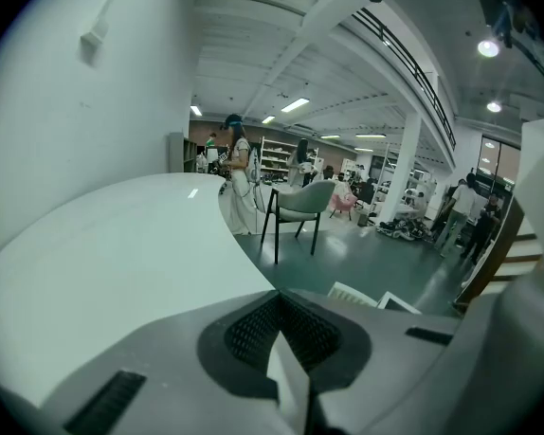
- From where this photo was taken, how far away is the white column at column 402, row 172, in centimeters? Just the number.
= 208.0
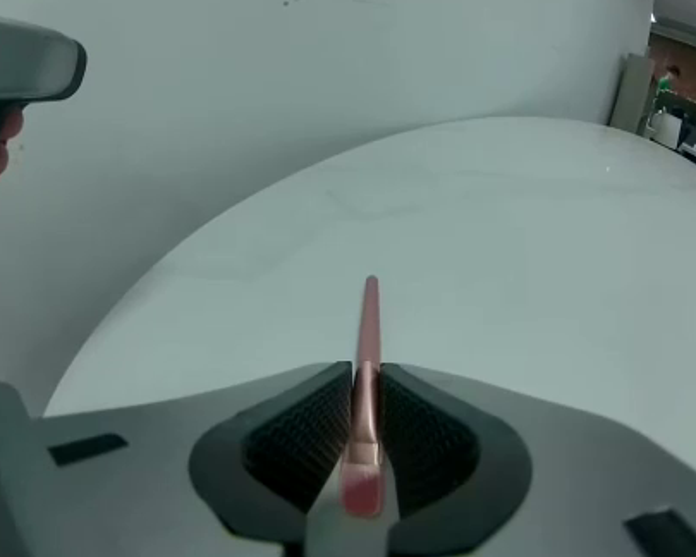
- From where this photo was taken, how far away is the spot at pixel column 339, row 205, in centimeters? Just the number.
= 22.6
